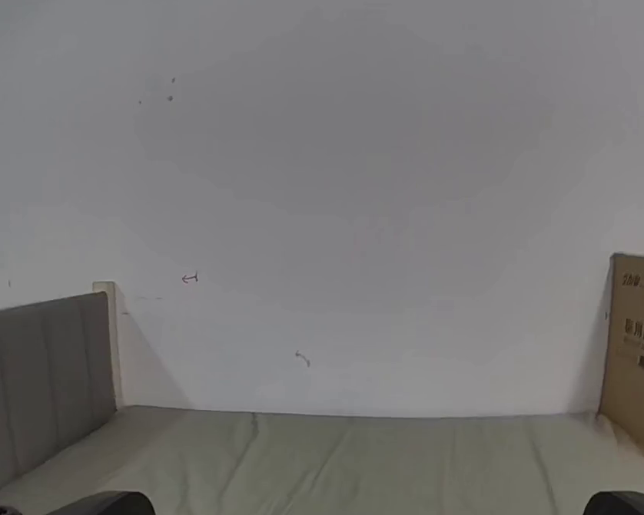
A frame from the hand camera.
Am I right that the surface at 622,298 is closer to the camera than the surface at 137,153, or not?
yes
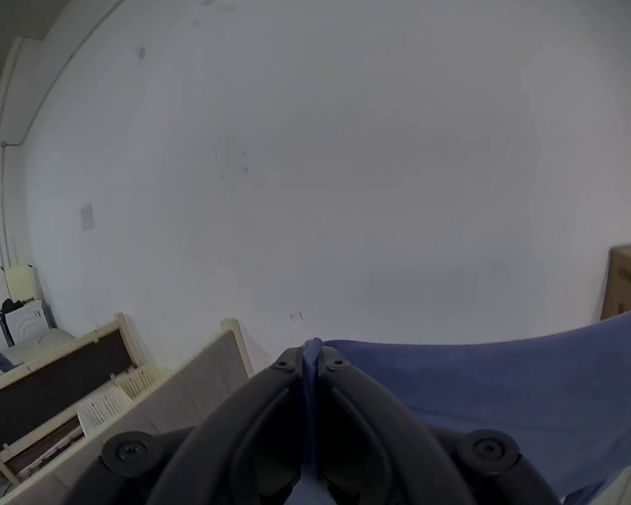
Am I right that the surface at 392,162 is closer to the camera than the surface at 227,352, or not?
yes
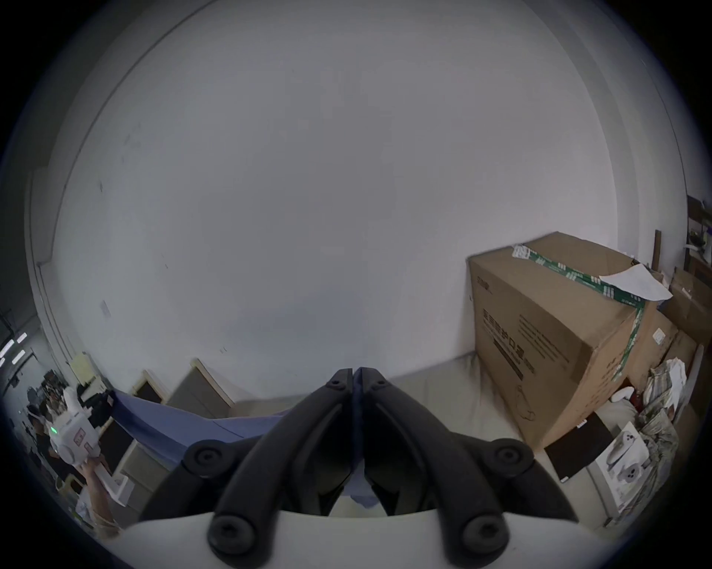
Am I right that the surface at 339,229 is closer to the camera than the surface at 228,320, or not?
yes
